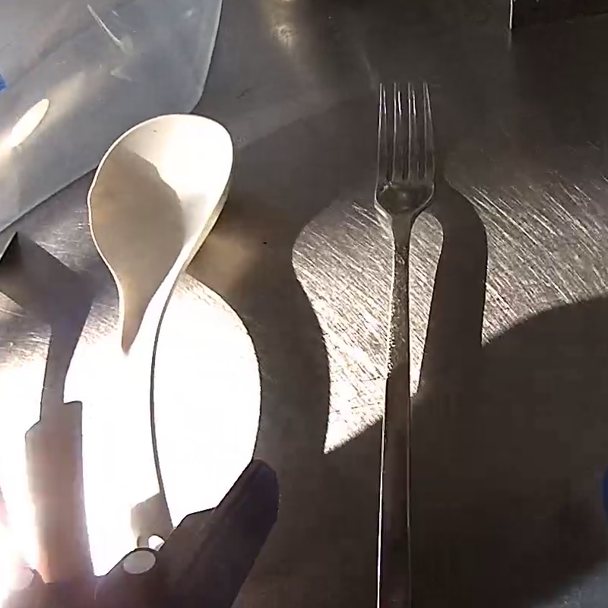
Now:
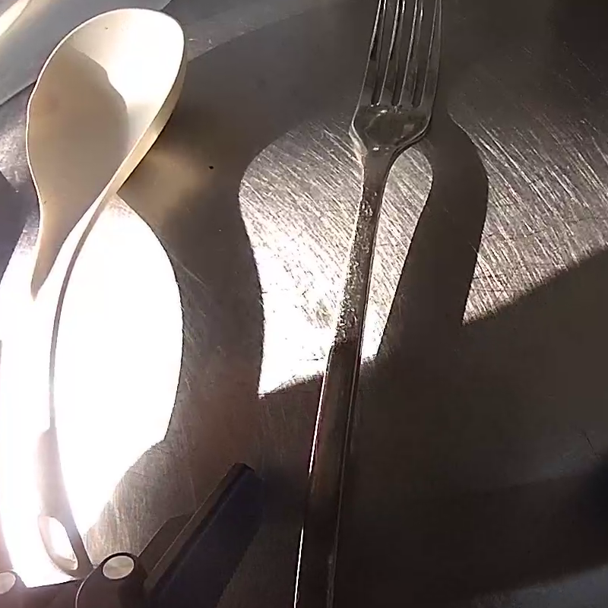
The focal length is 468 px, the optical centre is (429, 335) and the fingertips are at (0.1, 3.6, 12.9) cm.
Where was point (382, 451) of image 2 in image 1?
[436, 446]
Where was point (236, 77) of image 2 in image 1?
[273, 167]
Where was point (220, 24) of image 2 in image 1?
[248, 123]
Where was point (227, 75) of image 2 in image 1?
[265, 166]
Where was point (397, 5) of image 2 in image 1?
[394, 98]
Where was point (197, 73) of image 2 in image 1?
[240, 166]
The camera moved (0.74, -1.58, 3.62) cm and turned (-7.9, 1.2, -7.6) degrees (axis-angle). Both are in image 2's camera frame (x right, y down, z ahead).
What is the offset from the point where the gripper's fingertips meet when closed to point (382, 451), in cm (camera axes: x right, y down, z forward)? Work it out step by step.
Same point in image 1: (436, 446)
Lens distortion: small
Without the rotation = (436, 446) rotated by (7.9, -1.2, 7.6) degrees = (416, 379)
Parallax in y = 379 - 451 = -72 px
Pixels from centre = 379 - 335 = 44 px
Depth = (focal length · move down - pixels from centre · move ahead) / parallax = (468 · (-1.58) - 44 · 3.62) / (-72) = (-739.44 - 159.28) / (-72) = -898.72 / (-72) = 12.5 cm
Right of the camera = (x - centre x) · depth / focal length = (382 - 429) · 12.5 / 468 = -1.3 cm
Down from the camera = (y - centre y) · depth / focal length = (451 - 335) · 12.5 / 468 = 3.1 cm
From the fingertips = (right, down, depth) - fingertips = (-1.3, 3.1, 12.5) - (0.1, 3.6, 12.9) = (-1.4, -0.5, -0.4) cm
Would closing now pinch that exact spot? yes
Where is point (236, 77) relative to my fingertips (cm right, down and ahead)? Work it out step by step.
Same point in image 1: (273, 167)
Lens distortion: too large to triangulate
Estimated depth ≈ 13.5 cm
Right of the camera ≈ -6.7 cm
Down from the camera ≈ -9.0 cm
From the fingertips = (right, down, depth) - fingertips = (-6.7, -9.0, 13.5) - (0.1, 3.6, 12.9) = (-6.8, -12.6, 0.6) cm
Would closing now pinch that exact spot? no
